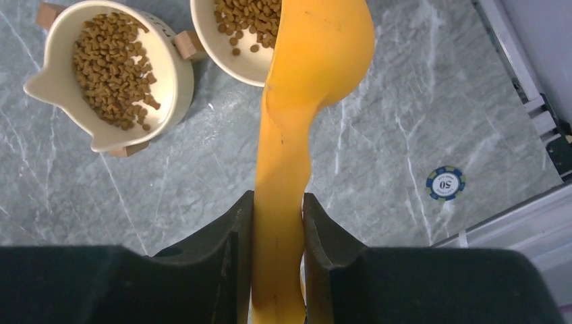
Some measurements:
[INFO] closer to camera (point <180, 89> vs point <347, 172>): point <180, 89>
[INFO] depth at point <255, 47> (inches): 10.5
[INFO] point <553, 16> camera range (inches): 9.6
[INFO] point <301, 310> range from camera (inches): 4.2
[INFO] point <129, 93> distance to camera (inches): 11.5
[INFO] Euclidean distance point <382, 223> to point <180, 89> (inches): 10.3
[INFO] point-to-point distance point <301, 310>–point <255, 47> (inches): 9.0
[INFO] point <382, 223> depth value (inches): 13.5
